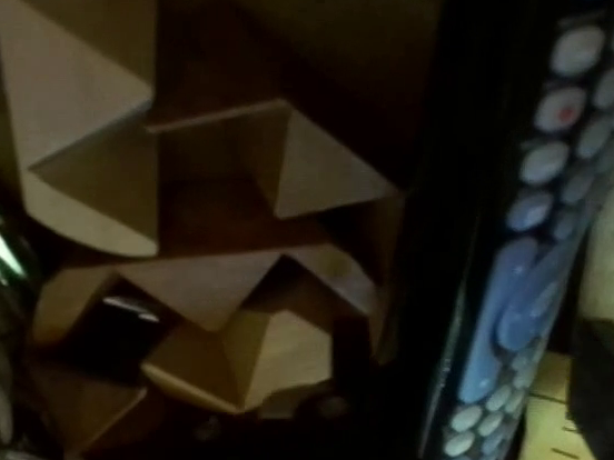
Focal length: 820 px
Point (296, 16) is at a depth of 15.5cm.
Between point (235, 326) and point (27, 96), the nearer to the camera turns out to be point (27, 96).
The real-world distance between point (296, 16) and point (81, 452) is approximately 10.8cm.
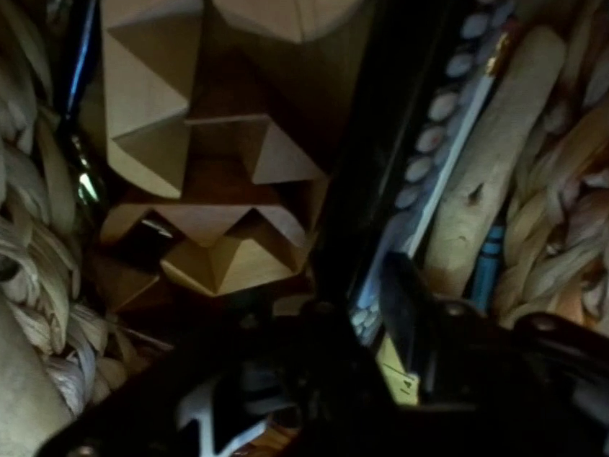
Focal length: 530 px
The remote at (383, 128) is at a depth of 13.2cm.
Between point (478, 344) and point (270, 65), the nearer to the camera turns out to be point (478, 344).
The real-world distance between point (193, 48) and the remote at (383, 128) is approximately 5.9cm.
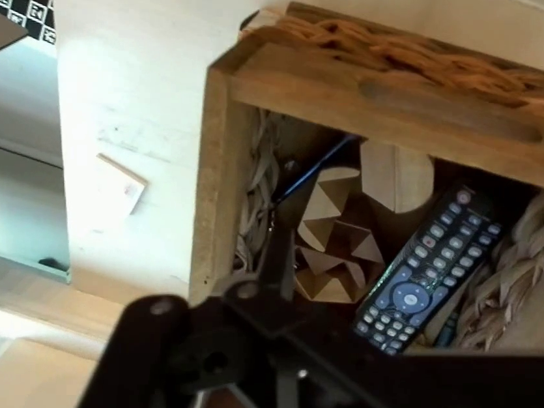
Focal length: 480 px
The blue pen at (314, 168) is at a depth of 30.7cm.
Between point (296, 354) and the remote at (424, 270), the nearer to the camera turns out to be point (296, 354).
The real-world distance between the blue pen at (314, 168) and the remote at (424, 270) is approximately 10.1cm.
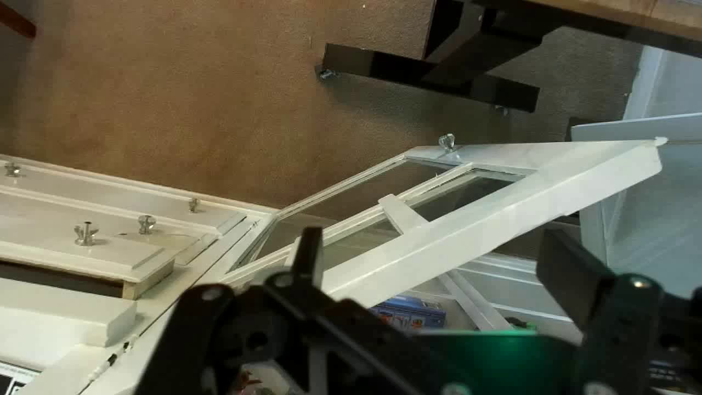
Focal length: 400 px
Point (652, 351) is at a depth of 8.3cm.
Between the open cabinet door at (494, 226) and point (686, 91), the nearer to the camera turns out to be the open cabinet door at (494, 226).
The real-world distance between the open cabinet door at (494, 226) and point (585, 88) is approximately 116.7cm.
